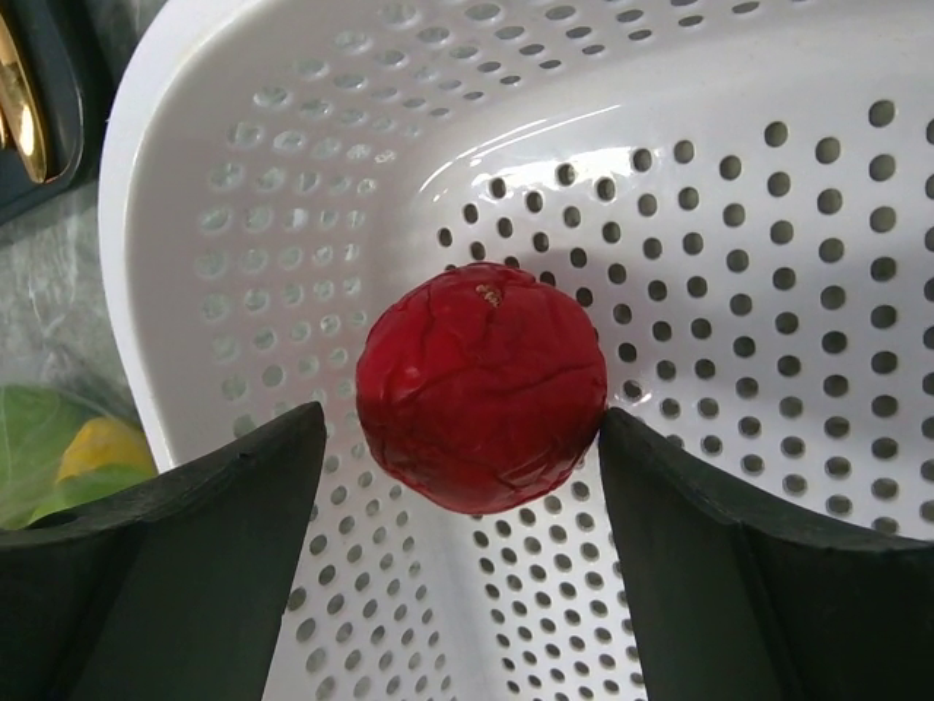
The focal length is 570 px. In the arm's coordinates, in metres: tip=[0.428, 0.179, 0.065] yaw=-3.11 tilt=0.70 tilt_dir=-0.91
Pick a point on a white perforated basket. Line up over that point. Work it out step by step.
White perforated basket: pixel (250, 175)
Spot straight below the gripper: (457, 418)
Offset right in the image ≈ -0.047 m
Offset up in the image ≈ 0.061 m
Image right, in the arm's axes = (cos(yaw), sin(yaw)) = (cos(-3.11), sin(-3.11)) = (-1.000, -0.032)
Image up, in the arm's axes = (-sin(yaw), cos(yaw)) = (0.032, -1.000)
Move = offset right × image right + offset up × image up = -0.047 × (-1.000, -0.032) + 0.061 × (0.032, -1.000) = (0.049, -0.059) m
Goal = tip + move = (0.428, 0.179) + (0.049, -0.059) = (0.477, 0.120) m
Length of the move = √(0.049² + (-0.059)²) = 0.077 m
Lined up to begin with (within 0.02 m)? 0.077 ≥ 0.02, so no
